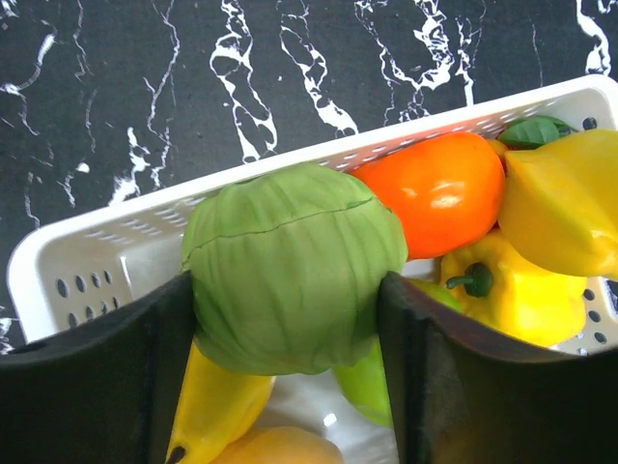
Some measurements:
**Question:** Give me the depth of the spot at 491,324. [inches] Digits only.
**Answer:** 8.0

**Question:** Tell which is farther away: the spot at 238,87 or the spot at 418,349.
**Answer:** spot at 238,87

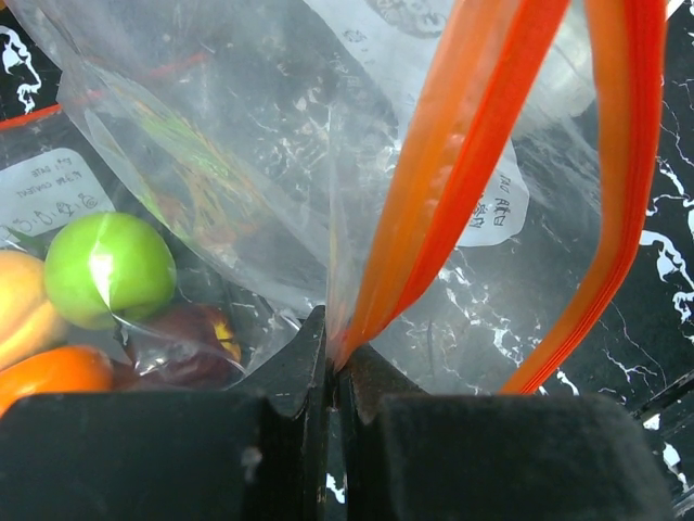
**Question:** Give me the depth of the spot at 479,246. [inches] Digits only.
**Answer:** 12.8

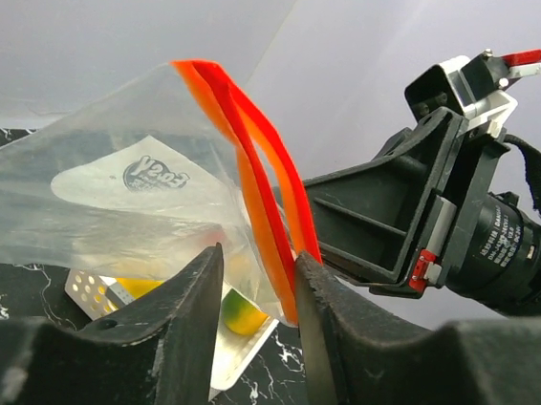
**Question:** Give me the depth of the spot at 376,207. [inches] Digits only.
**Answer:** 7.7

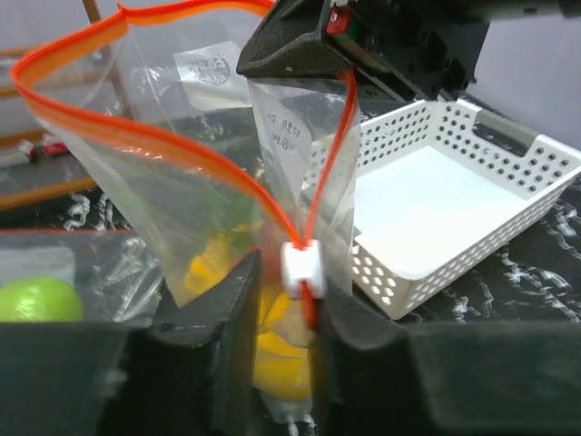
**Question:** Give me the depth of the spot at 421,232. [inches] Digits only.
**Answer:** 16.7

